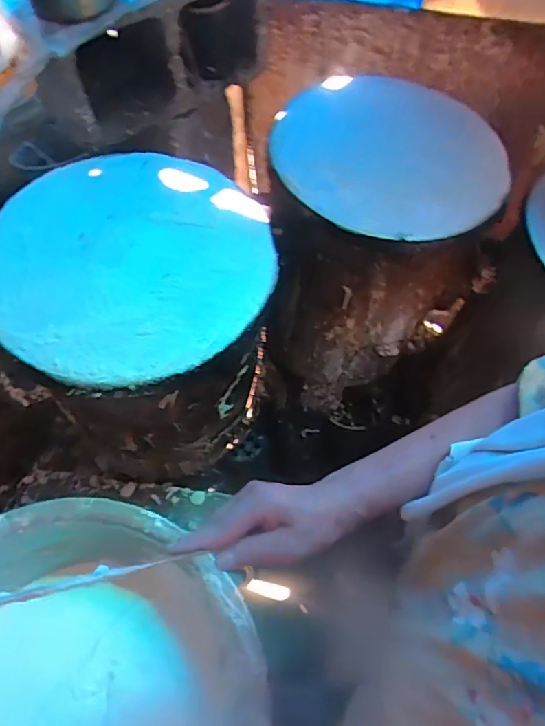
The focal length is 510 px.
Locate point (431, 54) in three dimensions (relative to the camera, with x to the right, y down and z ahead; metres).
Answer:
(0.316, -0.610, 1.014)

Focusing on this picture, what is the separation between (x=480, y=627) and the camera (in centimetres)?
27.6

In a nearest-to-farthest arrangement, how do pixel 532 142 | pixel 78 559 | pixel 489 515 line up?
pixel 489 515, pixel 78 559, pixel 532 142

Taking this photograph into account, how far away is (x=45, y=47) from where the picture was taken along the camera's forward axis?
69.5cm

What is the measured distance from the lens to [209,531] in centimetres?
38.1

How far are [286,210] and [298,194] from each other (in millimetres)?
50

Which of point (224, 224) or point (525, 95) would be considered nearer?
point (224, 224)

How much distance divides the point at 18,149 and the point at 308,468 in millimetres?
890

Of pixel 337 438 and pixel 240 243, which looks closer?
pixel 240 243

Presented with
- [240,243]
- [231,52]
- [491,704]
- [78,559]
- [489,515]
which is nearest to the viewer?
[491,704]

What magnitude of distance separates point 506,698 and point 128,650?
658 millimetres

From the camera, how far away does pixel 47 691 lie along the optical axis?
703 millimetres

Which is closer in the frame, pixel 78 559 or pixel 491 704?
pixel 491 704

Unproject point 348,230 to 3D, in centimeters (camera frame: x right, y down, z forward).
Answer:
(10.8, -19.0, 73.5)

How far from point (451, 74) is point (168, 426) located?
0.895 meters

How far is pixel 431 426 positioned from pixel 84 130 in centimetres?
72.1

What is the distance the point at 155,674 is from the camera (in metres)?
0.745

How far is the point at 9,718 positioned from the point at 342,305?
2.534 ft

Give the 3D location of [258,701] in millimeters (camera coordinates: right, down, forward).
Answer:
(-17, 402, 612)

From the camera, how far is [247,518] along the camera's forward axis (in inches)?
15.28

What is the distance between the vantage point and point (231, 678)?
673 mm

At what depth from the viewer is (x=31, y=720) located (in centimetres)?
68.6

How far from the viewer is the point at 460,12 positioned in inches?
38.48
